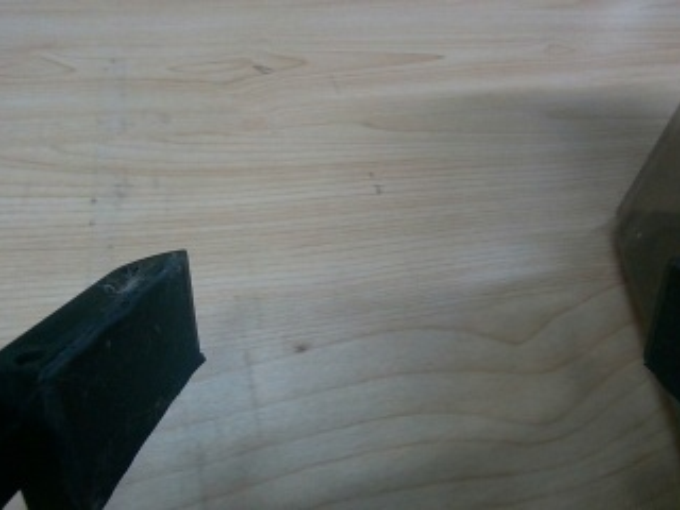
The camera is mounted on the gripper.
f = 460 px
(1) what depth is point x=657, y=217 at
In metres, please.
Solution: 0.143
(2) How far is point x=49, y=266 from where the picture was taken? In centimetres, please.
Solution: 14.7
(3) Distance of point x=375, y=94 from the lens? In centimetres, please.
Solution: 21.3
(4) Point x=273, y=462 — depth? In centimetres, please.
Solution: 11.6
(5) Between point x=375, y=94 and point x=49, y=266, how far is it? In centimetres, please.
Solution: 14.6
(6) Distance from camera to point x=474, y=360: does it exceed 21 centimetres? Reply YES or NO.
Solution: NO.
